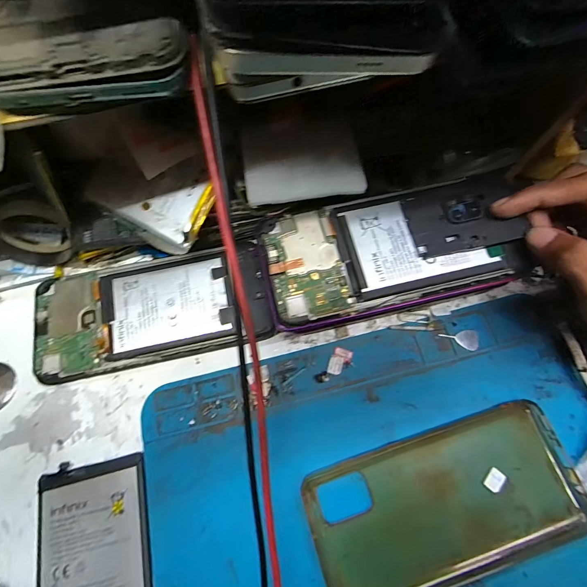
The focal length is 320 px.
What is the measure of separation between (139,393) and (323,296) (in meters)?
0.14

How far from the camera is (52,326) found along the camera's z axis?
8.79 inches

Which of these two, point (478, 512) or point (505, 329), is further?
point (505, 329)

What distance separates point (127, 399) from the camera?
0.726 ft

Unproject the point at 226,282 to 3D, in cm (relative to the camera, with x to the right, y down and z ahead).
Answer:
(-4.7, -0.8, 22.7)

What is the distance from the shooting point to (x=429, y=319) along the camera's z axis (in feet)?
0.76

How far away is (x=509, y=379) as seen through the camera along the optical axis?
0.22m

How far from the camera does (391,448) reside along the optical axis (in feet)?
0.68

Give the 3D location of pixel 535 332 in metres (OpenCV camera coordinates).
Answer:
(0.173, 0.027, 0.228)

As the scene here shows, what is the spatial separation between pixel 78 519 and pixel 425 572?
0.677 feet

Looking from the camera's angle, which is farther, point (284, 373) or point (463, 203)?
point (284, 373)

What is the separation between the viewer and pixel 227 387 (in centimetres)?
22.1

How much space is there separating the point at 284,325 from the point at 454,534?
0.520 feet

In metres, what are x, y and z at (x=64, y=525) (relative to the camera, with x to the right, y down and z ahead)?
(-0.136, 0.138, 0.195)

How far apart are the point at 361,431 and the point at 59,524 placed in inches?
7.50

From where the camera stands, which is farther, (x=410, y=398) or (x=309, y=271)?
(x=410, y=398)

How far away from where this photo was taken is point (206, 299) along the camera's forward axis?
0.733ft

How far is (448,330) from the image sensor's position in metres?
0.23

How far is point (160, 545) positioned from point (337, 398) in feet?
0.45

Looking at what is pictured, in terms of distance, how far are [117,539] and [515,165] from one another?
36.4cm

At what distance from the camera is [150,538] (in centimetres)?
19.4
